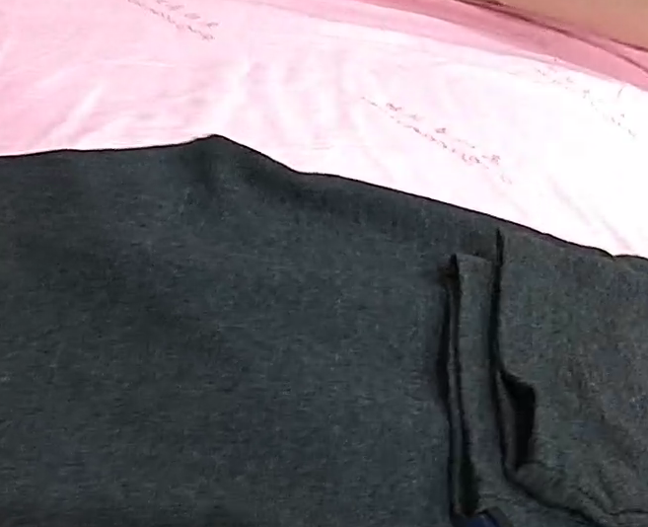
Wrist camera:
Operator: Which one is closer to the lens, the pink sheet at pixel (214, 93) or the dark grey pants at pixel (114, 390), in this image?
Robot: the dark grey pants
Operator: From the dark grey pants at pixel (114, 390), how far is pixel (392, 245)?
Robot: approximately 12.8 centimeters
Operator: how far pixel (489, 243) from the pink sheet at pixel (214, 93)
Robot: approximately 18.4 centimeters
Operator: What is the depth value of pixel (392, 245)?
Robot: approximately 24.8 centimeters
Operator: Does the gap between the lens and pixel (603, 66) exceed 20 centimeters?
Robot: yes
